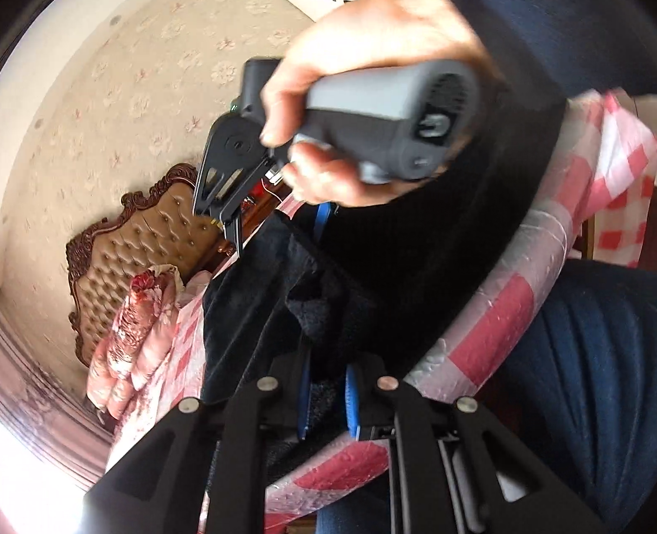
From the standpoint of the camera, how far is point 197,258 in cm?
154.6

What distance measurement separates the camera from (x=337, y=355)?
0.10 metres

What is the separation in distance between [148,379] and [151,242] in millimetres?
879

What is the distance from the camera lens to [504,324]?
0.10m

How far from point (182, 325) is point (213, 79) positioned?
5.089 ft

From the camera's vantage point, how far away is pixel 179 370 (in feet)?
1.18

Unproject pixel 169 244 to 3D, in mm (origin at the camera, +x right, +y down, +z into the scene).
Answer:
(-1045, -150, 1461)

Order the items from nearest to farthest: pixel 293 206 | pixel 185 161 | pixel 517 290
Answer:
1. pixel 517 290
2. pixel 293 206
3. pixel 185 161

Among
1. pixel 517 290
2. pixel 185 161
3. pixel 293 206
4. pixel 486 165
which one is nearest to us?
pixel 517 290

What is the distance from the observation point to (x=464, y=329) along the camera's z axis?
10.3 centimetres

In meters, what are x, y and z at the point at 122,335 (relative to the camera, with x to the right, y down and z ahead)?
(-1.078, 0.350, 0.991)

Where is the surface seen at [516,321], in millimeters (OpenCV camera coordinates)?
(96, 27, 104)

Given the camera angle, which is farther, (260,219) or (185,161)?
(185,161)

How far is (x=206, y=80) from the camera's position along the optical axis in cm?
119.9

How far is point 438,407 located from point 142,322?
1.36 metres

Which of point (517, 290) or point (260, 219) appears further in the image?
point (260, 219)

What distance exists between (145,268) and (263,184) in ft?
3.43

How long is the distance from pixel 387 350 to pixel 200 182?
158 mm

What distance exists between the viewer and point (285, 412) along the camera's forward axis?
65mm

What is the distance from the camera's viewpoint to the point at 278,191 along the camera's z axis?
117.8 cm

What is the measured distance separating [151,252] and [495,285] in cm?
185.4

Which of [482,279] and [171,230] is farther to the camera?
[171,230]

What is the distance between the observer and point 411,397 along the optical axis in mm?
66
